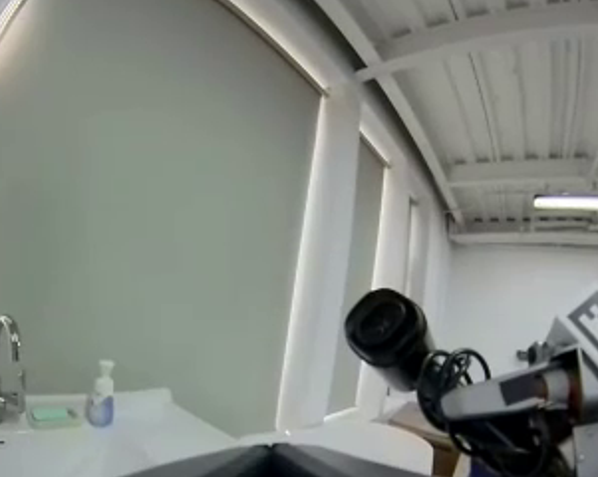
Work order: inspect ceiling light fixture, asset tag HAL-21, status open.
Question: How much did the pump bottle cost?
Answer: Can't tell from the photo.

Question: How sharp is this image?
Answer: The image is somewhat soft and blurry, with little fine detail.

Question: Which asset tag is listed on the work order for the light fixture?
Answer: HAL-21

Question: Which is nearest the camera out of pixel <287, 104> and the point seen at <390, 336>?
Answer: The point seen at <390, 336>

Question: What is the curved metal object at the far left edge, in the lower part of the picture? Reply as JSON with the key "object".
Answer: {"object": "faucet"}

